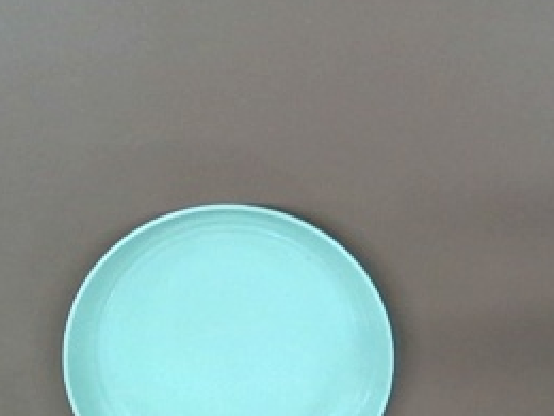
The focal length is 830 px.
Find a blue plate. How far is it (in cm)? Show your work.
Pixel: (231, 340)
Endpoints: (64, 358), (393, 358)
Size in pixels = 393 - 64 = 329 px
True size ≈ 19.8 cm
Distance = focal length · true size / size in pixels = 830 · 19.8 / 329 = 50.0 cm
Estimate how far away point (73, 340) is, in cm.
49.3
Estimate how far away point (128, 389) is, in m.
0.519
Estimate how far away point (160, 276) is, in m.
0.505
